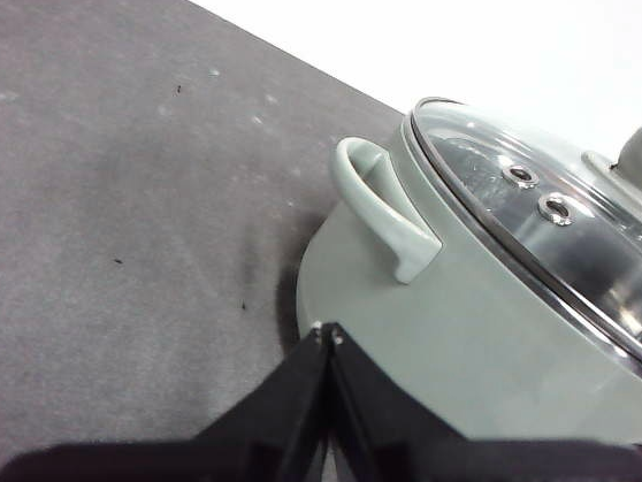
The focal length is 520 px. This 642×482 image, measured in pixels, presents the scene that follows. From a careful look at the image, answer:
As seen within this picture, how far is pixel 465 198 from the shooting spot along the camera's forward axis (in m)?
0.204

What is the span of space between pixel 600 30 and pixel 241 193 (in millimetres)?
648

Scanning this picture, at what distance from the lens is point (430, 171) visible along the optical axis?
0.222m

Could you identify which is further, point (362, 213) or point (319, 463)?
point (362, 213)

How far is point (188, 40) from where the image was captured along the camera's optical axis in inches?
22.68

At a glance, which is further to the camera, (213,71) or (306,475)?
(213,71)

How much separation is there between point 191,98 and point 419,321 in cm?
34.4

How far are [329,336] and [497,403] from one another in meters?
0.107

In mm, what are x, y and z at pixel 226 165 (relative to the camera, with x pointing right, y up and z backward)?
(-75, 60, -414)

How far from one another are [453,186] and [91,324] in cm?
17.4

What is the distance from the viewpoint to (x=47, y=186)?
298 mm

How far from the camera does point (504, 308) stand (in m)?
0.191

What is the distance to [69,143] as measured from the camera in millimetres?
336

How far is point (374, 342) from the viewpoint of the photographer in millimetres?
230

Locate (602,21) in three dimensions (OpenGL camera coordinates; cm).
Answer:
(40.5, 31.7, -74.7)

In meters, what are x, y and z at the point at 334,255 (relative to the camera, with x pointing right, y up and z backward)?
(0.007, -0.008, -0.266)

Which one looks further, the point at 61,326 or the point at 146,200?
the point at 146,200

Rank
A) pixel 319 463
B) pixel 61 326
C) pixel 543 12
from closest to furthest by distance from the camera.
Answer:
1. pixel 319 463
2. pixel 61 326
3. pixel 543 12

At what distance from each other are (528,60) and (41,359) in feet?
2.520

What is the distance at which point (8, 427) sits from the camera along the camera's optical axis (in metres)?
0.195

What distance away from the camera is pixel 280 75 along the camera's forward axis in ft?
2.113

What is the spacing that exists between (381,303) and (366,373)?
12.7 centimetres

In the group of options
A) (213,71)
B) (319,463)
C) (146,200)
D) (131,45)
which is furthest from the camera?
(213,71)
